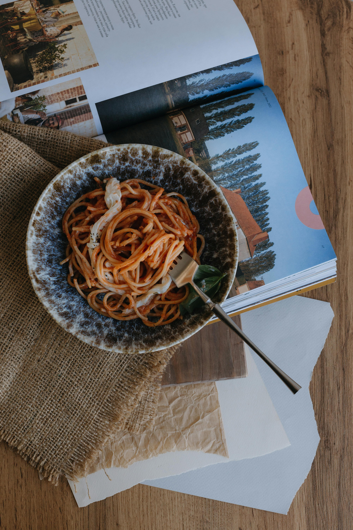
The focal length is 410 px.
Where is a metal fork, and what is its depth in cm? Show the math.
Pixel: (186, 277)
Edges: (174, 260), (296, 391)
Apparent span = √((296 − 174)² + (391 − 260)²) = 179 px
Real span ≈ 17.4 cm
Distance from the camera = focal length × real span / apparent span = 410 × 17.4 / 179 = 39.9 cm
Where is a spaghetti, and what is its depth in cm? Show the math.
Pixel: (130, 249)
Edges: (117, 180), (144, 323)
Apparent span = √((144 − 117)² + (323 − 180)²) = 146 px
Real span ≈ 14.3 cm
Distance from the camera = focal length × real span / apparent span = 410 × 14.3 / 146 = 40.2 cm
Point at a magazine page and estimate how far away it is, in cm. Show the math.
Pixel: (248, 182)
Edges: (197, 105), (308, 282)
Apparent span = √((308 − 197)² + (282 − 105)²) = 209 px
Real span ≈ 24.6 cm
Distance from the camera = focal length × real span / apparent span = 410 × 24.6 / 209 = 48.3 cm
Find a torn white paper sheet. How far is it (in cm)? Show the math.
Pixel: (238, 430)
Edges: (76, 501), (272, 406)
Apparent span = √((272 − 76)² + (501 − 406)²) = 218 px
Real span ≈ 26.5 cm
Distance from the camera = focal length × real span / apparent span = 410 × 26.5 / 218 = 49.8 cm
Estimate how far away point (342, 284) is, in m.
0.52
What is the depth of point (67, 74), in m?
0.46
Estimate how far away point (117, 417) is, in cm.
44.2
